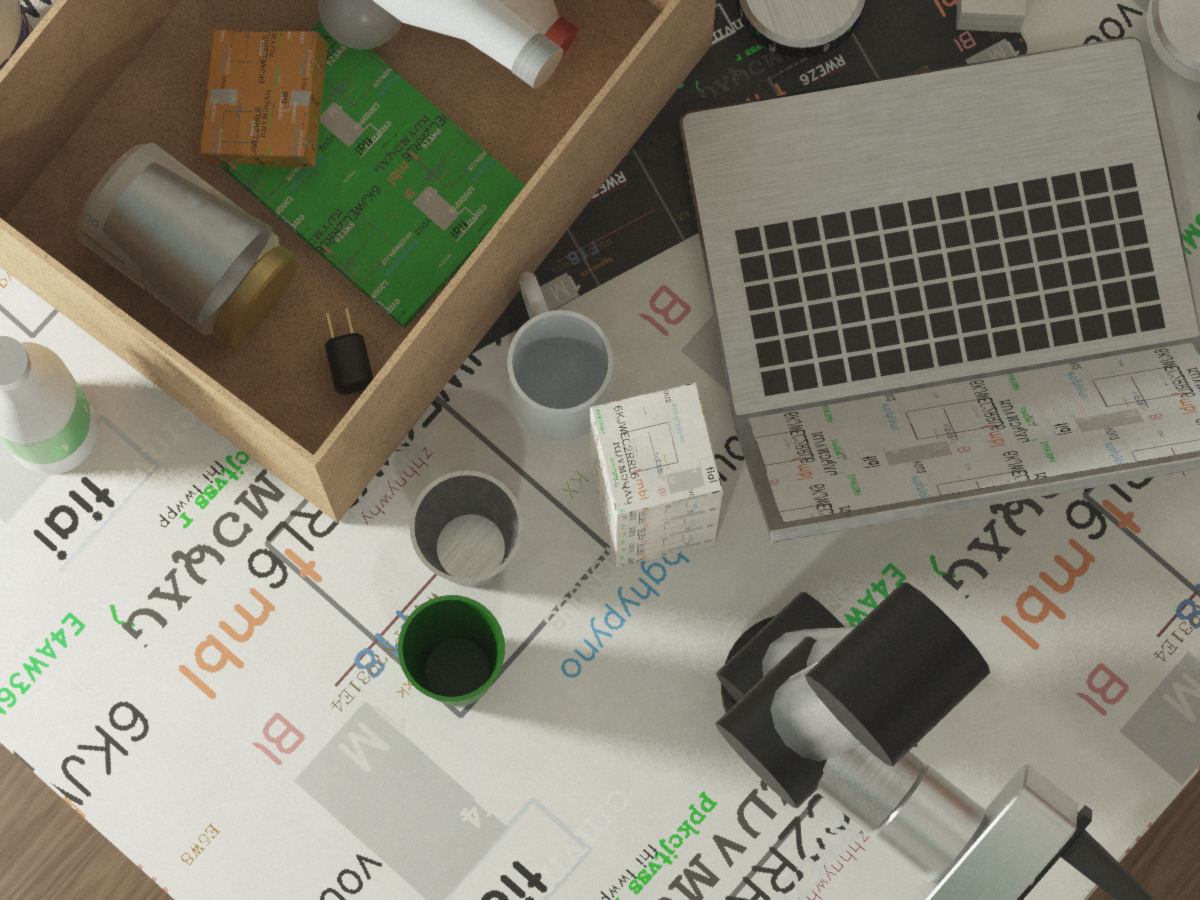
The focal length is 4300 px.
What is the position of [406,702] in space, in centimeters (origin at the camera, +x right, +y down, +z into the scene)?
(-12.4, 16.2, 275.2)

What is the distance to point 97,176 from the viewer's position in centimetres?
280.6

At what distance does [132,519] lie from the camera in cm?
277.3

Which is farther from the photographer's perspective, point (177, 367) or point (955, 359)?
point (955, 359)

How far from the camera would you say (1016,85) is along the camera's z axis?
2.81 m

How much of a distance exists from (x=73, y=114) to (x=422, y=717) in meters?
0.45

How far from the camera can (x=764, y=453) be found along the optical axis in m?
2.70

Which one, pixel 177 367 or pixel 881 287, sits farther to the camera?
pixel 881 287

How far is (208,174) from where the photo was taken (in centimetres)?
280.6

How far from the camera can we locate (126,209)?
2.65 meters

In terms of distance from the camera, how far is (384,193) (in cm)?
278.9

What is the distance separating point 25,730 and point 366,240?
38.4 cm

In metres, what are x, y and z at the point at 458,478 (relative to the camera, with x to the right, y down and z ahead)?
(-0.089, 0.018, 2.688)

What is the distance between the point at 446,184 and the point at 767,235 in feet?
0.69

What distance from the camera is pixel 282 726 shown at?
275.0 centimetres

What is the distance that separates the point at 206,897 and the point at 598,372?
0.42 m
